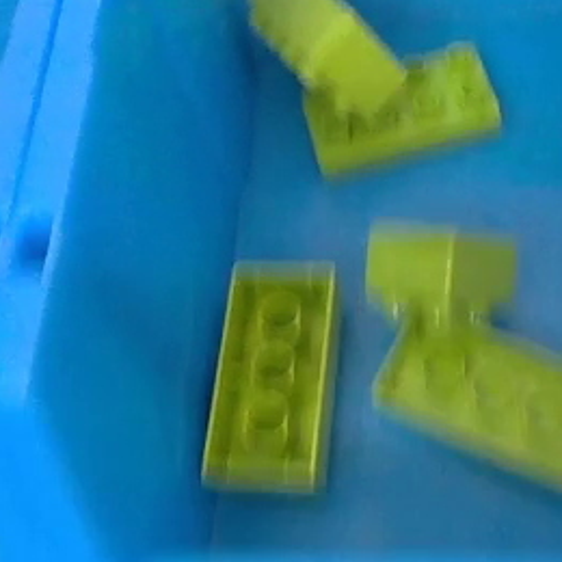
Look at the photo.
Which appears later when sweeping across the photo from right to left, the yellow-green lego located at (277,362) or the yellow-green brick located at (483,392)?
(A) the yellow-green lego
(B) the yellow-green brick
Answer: A
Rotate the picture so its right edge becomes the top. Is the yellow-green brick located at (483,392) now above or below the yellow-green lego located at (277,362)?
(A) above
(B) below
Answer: A
